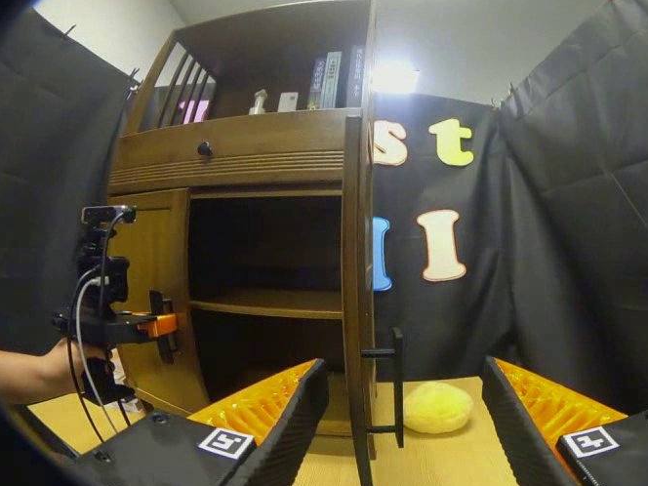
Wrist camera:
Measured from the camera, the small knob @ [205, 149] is 52 centimetres away.
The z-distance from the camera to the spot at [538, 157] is 87 centimetres.
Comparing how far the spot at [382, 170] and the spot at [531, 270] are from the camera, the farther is the spot at [382, 170].
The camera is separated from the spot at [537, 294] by 84 centimetres.
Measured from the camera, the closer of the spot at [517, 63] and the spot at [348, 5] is the spot at [348, 5].
